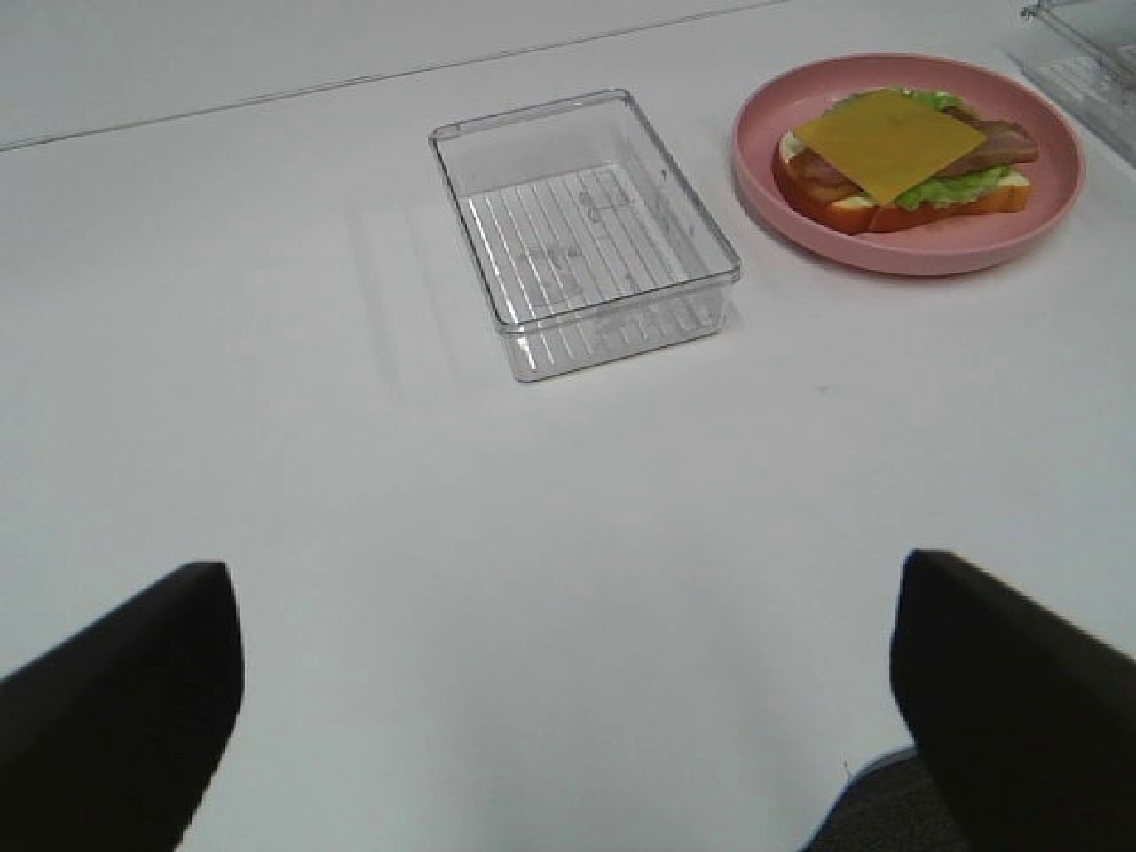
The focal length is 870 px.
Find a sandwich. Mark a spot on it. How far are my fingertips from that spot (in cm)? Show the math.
Where the fingertips would meet: at (564, 617), depth ≈ 12.1 cm
Sandwich: at (897, 158), depth ≈ 53.4 cm
Ahead = object depth − fingertip depth = 53.4 − 12.1 = 41.3 cm
Right of the fingertips ≈ 20.1 cm
Down from the fingertips ≈ -17.0 cm
Total distance = √(ahead² + right² + down²) = √(41.3² + 20.1² + (-17.0)²) = 49.0 cm
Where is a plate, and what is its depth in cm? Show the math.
Position in the image: (964, 244)
Edge pixels: (733, 164), (1083, 164)
Span in the image = 1083 − 733 = 350 px
Real span ≈ 20.5 cm
Depth = focal length × real span / span in the image = 870 × 20.5 / 350 = 51.0 cm
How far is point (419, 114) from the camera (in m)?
0.649
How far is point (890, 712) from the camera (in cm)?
35.2
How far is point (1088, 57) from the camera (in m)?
0.616
